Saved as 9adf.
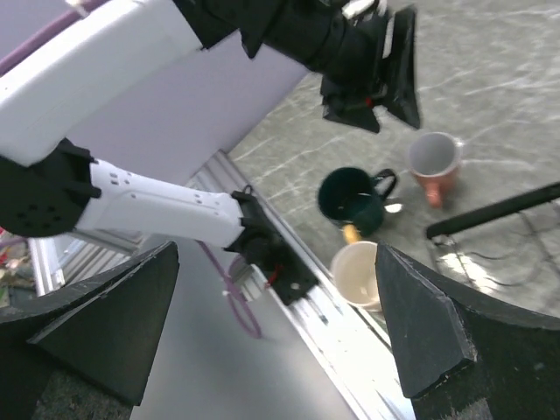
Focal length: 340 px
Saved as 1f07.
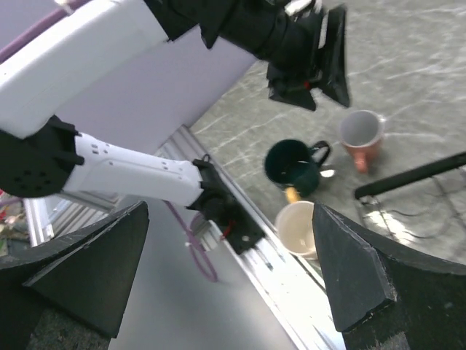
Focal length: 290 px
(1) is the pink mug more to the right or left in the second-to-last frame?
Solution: Right
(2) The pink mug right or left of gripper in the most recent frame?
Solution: Right
